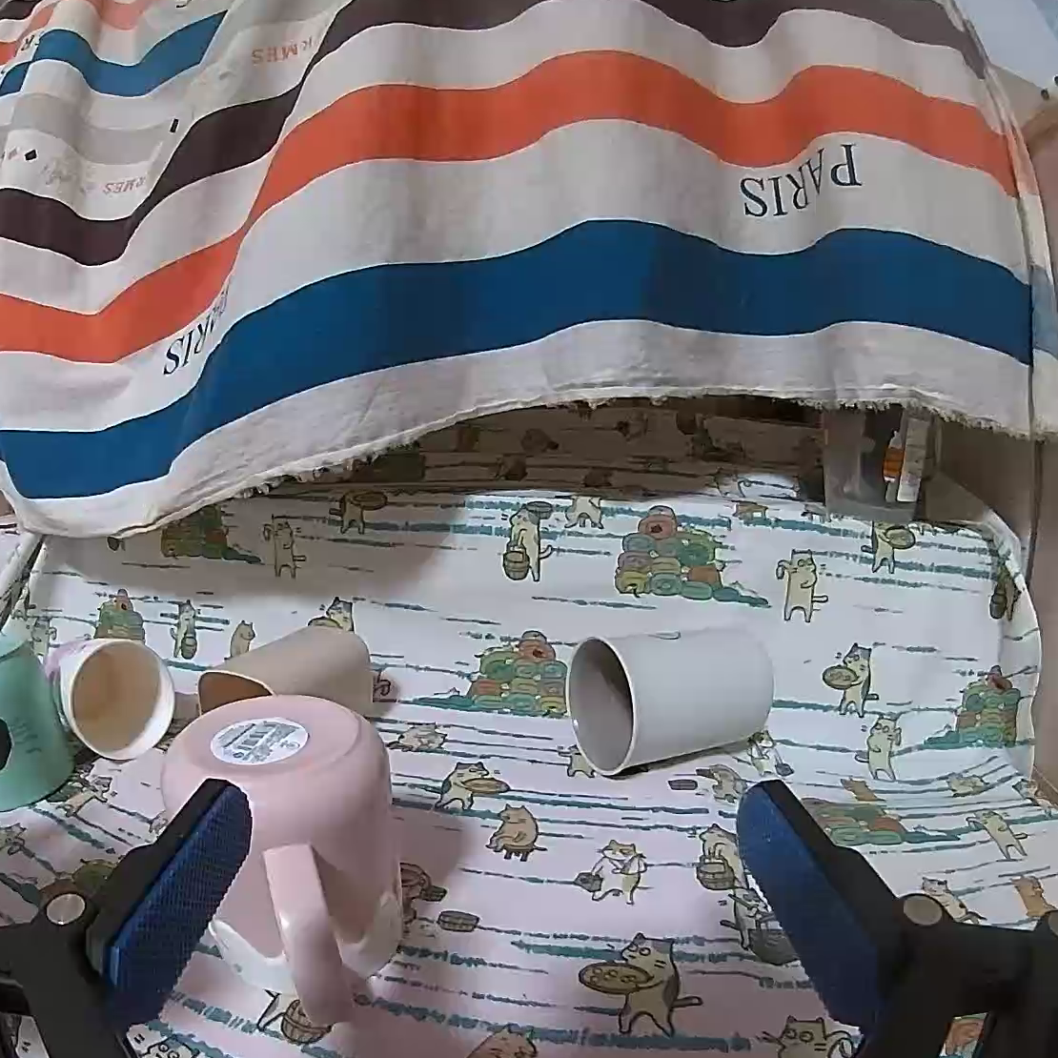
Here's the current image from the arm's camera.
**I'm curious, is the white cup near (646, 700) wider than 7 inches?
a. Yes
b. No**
b

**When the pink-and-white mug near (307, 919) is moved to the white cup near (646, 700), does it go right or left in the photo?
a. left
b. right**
b

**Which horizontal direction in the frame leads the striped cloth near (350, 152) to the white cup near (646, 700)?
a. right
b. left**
a

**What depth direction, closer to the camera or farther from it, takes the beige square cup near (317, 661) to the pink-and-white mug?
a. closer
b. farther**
a

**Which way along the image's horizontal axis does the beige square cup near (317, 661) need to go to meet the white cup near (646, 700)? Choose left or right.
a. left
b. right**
b

